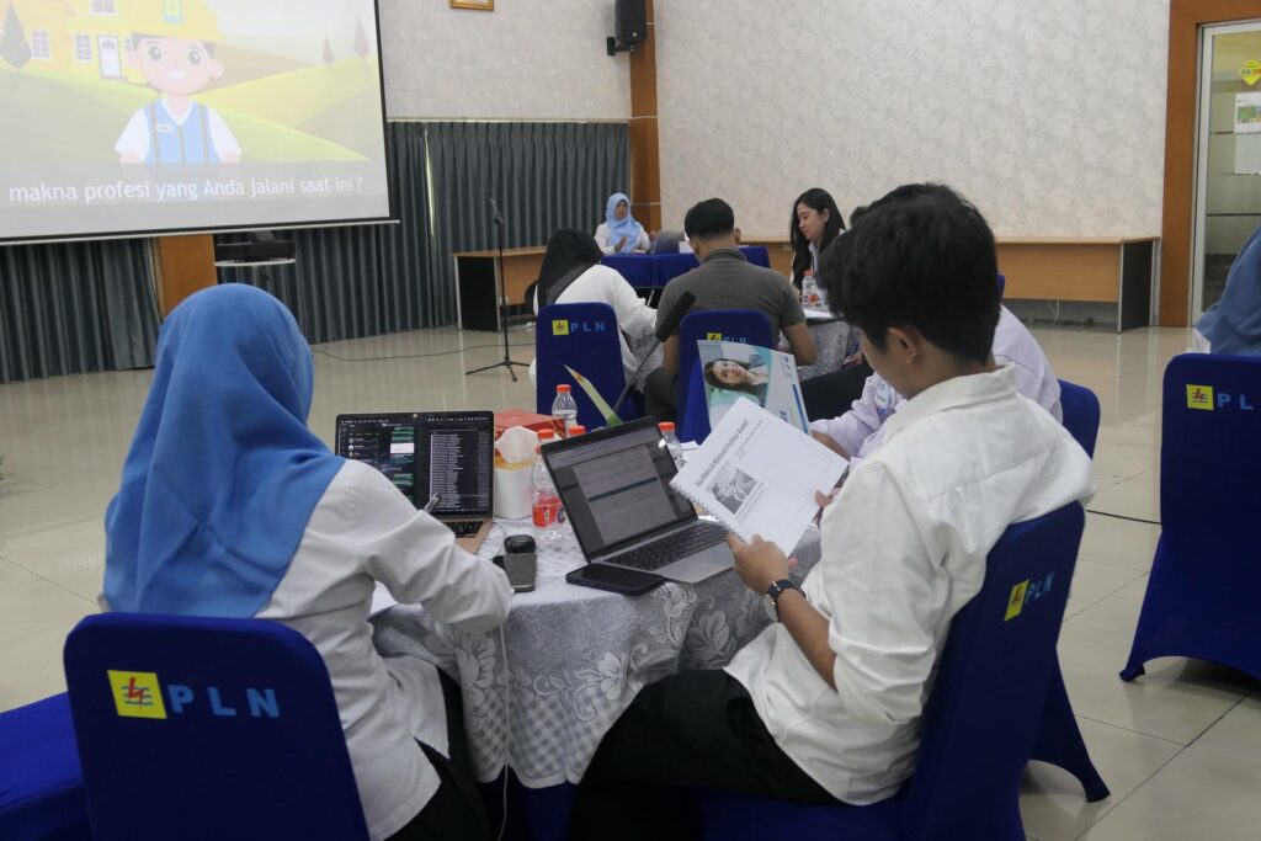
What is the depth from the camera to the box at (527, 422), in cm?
321.8
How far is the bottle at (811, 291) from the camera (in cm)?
585.0
